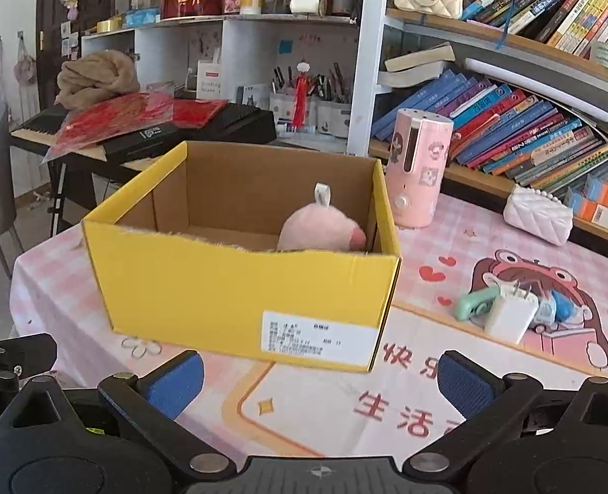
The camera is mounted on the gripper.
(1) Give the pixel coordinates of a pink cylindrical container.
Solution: 418,168
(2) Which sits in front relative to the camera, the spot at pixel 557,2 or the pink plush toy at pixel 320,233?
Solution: the pink plush toy at pixel 320,233
